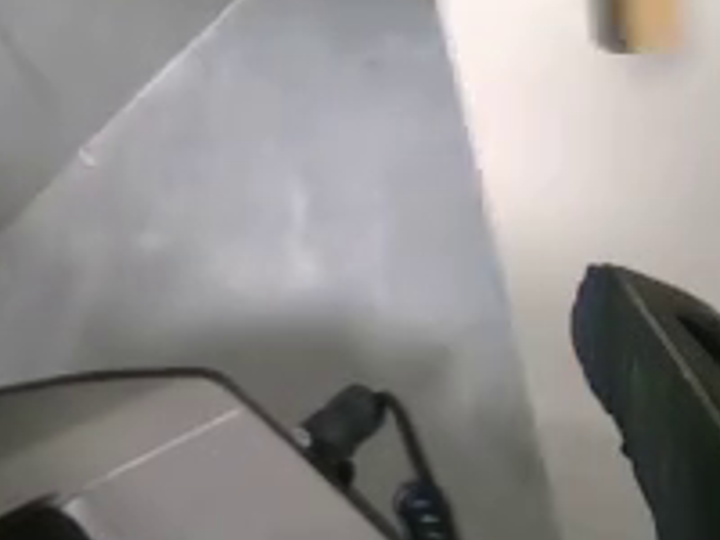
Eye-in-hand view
Depth of pixel [387, 297] from the viewer?
1. 1457 millimetres 2. 847 millimetres
2.
Does pixel [498, 505] appear closer to the camera than pixel [253, 163] in this picture?
1. Yes 2. No
1.
Distance of pixel [27, 408] from the lens?
1. 2587 millimetres 2. 715 millimetres 3. 1360 millimetres 4. 4921 millimetres
2.
What distance is pixel [268, 473] from the camera at?
1. 2839 millimetres 2. 1438 millimetres 3. 5605 millimetres 4. 728 millimetres
4.
distance from pixel [214, 34] to pixel [253, 163]?
1. 121 millimetres 2. 227 millimetres
1.
